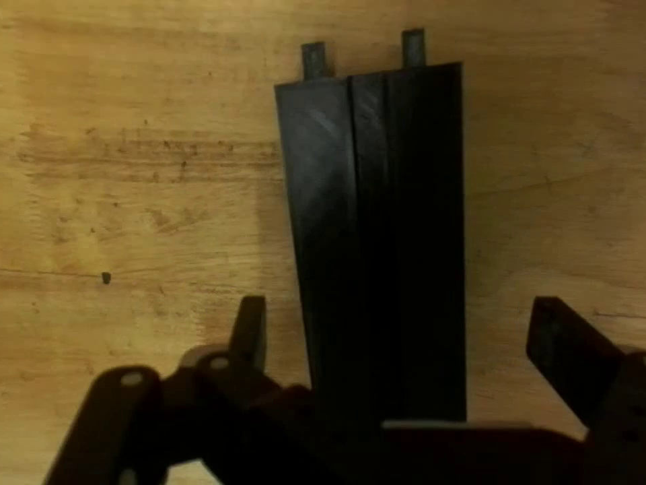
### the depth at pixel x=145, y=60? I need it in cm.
about 21.2 cm

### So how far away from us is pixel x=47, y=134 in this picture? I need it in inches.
about 8.8 in

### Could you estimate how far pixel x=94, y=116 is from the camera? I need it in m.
about 0.221 m

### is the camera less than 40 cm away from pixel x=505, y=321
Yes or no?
yes

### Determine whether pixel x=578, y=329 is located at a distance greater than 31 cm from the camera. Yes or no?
no

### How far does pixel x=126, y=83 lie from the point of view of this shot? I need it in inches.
about 8.5 in

